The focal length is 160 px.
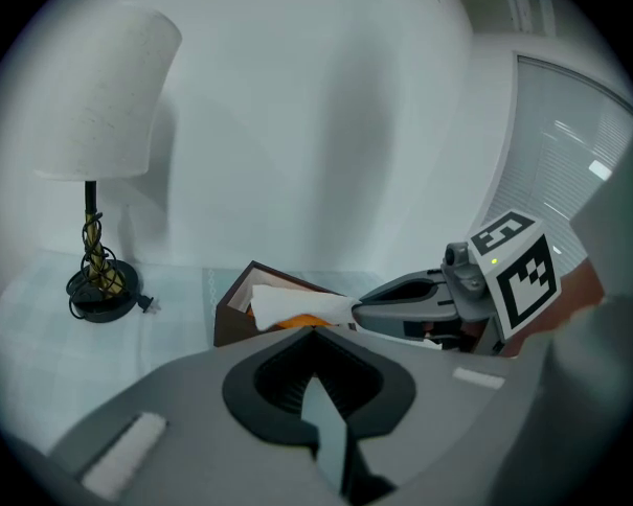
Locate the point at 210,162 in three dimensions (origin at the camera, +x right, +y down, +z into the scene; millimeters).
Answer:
(-193, -166, 234)

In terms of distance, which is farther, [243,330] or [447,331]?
[243,330]

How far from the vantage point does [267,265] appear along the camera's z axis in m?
0.429

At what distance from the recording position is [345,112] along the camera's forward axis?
0.984 feet

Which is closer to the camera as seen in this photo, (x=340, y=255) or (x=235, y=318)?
(x=235, y=318)

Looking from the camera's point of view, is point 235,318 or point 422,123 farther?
point 422,123

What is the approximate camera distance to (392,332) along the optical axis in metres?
0.135

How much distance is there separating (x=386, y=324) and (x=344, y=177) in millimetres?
386

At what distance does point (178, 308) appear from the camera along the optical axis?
21.5 cm

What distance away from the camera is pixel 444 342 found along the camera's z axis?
0.118 m

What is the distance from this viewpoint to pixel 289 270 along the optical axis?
48.4 cm

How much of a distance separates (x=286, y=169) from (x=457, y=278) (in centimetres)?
35.0

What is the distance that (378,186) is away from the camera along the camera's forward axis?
1.612 ft

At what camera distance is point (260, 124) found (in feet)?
0.788

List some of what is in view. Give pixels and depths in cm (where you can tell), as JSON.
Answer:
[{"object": "box", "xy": [231, 306], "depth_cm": 18.7}, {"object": "tissue", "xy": [291, 304]}]

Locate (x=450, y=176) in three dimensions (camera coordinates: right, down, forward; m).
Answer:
(0.602, -0.348, 0.543)

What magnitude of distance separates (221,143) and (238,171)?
6.2 cm

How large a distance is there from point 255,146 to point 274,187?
0.094 m
